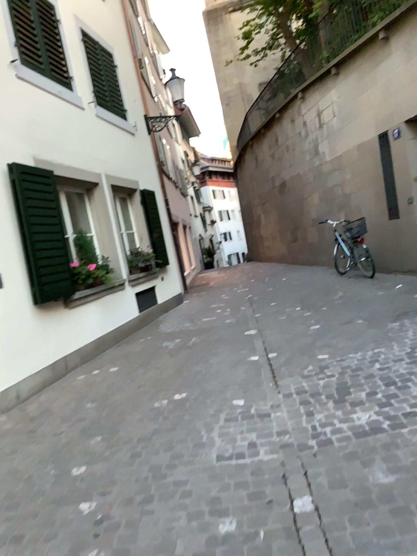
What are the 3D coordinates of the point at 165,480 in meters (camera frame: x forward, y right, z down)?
(2.62, -0.24, 1.18)

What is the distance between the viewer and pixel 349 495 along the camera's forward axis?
7.18ft

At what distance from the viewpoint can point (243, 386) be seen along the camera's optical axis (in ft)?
13.1

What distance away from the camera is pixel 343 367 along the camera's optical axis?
3.94 metres

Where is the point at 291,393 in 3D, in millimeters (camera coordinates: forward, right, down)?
(3641, 658, 955)

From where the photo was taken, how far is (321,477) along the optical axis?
2389 mm

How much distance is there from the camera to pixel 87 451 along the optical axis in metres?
3.15

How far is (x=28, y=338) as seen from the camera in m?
4.74

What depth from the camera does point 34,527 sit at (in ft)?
7.75

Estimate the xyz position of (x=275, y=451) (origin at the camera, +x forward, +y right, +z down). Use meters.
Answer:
(2.76, 0.41, 1.07)

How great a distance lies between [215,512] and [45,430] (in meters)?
1.93

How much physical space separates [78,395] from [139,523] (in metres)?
2.31

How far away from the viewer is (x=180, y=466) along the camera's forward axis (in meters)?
2.75

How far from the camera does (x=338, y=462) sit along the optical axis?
2.50 meters

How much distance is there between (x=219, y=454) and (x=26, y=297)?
292cm
